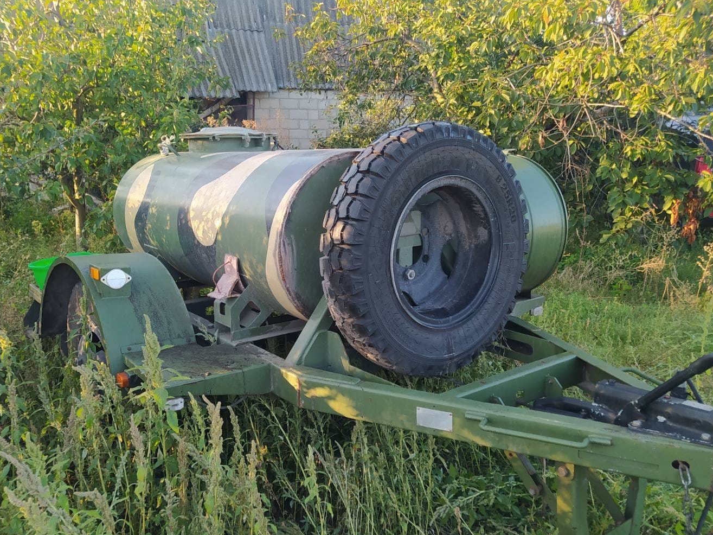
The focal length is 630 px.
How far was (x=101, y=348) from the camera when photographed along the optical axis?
354 centimetres

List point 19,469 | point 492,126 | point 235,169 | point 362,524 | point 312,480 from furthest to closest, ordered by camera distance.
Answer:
point 492,126, point 235,169, point 362,524, point 312,480, point 19,469

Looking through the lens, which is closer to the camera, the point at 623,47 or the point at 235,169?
the point at 235,169

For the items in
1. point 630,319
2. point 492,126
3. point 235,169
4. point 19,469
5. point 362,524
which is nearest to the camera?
point 19,469

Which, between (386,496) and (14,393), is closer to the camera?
(14,393)

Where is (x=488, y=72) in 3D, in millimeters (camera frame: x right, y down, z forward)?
(1380, -2041, 6686)

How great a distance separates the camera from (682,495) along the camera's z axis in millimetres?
3219

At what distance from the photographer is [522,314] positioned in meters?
3.81

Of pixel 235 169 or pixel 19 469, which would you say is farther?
pixel 235 169

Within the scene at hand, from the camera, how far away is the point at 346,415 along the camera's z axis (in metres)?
2.60

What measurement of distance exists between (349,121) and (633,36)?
453cm

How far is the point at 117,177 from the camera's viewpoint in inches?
279

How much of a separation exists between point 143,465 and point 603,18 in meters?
5.51

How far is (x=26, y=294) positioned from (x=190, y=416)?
3088 mm

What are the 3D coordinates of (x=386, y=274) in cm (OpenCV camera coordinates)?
(13, 3, 275)

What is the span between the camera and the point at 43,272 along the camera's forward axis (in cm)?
479

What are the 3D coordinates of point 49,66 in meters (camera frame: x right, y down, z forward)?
(-3.00, -1.96, 6.04)

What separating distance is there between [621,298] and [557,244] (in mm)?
3268

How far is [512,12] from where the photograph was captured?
5.71 metres

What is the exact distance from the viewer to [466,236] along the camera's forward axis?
3236 millimetres

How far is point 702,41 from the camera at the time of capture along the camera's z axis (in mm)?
5180

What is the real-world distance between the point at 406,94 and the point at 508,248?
5.95 meters

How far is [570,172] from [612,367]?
4.92 metres
